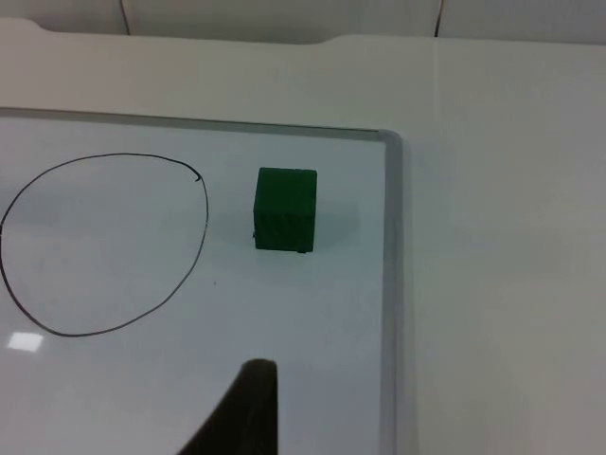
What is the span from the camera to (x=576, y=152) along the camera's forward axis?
0.577m

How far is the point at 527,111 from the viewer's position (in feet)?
2.040

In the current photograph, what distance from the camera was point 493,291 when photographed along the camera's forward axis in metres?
0.462

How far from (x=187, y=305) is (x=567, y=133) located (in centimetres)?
42.2

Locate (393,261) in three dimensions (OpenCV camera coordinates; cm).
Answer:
(7.6, 1.4, 48.0)

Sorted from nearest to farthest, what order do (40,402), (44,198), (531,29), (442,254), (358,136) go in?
(40,402), (442,254), (44,198), (358,136), (531,29)

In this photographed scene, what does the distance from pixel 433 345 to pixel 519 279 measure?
0.101 m

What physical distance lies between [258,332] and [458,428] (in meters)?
0.156

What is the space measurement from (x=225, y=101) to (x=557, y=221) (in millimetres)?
359

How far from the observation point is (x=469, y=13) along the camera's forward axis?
0.712 m

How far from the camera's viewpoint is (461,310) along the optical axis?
450 millimetres

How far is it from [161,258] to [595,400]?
0.343 meters

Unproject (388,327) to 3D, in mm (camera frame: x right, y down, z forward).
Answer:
(66, 63, 436)

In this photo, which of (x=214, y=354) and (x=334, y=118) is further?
(x=334, y=118)

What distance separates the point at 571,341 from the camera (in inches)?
17.01

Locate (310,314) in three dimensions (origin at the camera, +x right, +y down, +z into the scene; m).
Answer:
(0.006, 0.054, 0.444)

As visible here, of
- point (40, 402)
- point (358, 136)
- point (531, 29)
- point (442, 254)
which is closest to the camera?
point (40, 402)

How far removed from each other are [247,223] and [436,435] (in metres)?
0.236

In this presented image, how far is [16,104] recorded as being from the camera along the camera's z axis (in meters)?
0.630

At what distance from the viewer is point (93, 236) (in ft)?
1.634

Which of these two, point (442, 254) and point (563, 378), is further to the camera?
point (442, 254)

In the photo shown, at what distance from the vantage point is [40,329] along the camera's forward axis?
0.437m

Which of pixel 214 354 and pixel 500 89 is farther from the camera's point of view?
pixel 500 89
